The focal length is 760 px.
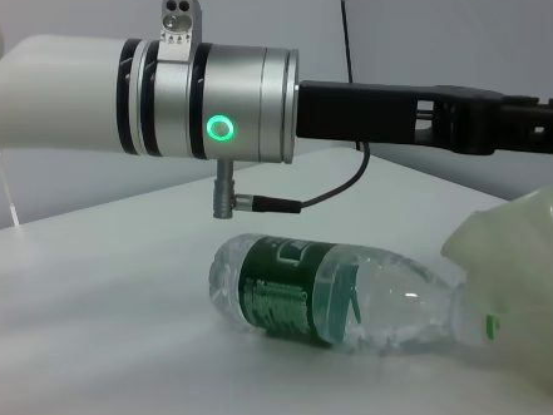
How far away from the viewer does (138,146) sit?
37.1cm

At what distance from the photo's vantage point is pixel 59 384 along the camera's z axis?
46.8 centimetres

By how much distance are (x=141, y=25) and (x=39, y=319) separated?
1.183ft

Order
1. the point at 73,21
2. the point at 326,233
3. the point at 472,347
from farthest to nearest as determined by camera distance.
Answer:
the point at 73,21 → the point at 326,233 → the point at 472,347

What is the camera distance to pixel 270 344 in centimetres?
48.0

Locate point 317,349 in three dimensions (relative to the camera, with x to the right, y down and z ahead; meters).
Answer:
(0.025, 0.087, 0.466)

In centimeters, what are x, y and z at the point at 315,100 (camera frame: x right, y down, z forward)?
(1.9, -5.2, 36.9)

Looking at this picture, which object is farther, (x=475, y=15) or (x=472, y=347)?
(x=475, y=15)

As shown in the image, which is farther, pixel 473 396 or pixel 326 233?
pixel 326 233

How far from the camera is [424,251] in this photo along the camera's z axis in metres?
0.59

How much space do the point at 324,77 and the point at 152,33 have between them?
0.21 metres

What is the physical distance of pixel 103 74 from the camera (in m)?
0.36

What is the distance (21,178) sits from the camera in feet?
2.62

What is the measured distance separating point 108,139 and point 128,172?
47.2 cm

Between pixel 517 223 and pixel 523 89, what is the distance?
0.19 m

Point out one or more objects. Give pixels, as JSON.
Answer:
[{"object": "clear bottle", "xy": [332, 299]}]

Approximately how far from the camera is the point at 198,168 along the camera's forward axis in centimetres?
86.5

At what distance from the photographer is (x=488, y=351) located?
0.44 m
